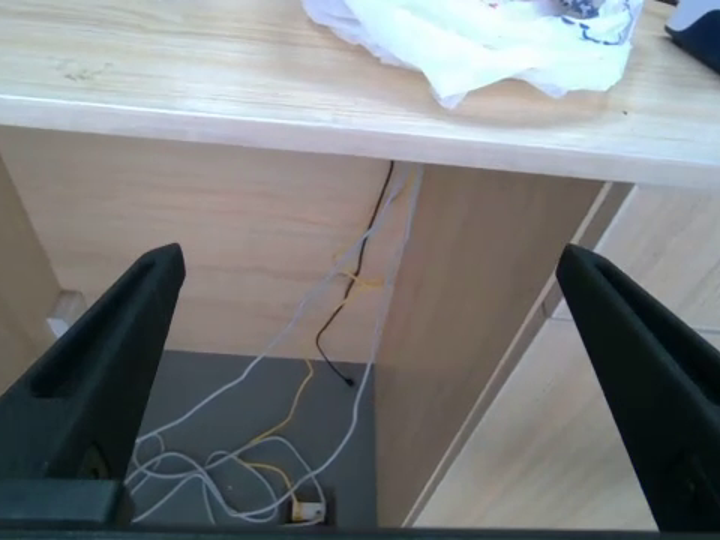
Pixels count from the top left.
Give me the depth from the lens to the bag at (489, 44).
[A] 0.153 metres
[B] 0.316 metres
[B] 0.316 metres
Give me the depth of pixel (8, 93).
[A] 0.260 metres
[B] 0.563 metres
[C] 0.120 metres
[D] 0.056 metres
[A] 0.260 metres
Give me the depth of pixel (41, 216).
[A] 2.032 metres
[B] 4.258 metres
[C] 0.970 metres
[C] 0.970 metres
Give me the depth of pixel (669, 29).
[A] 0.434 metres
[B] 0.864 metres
[A] 0.434 metres
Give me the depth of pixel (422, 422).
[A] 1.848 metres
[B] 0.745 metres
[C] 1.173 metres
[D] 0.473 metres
[B] 0.745 metres
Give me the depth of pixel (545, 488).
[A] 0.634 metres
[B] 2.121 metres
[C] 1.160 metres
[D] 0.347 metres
[A] 0.634 metres
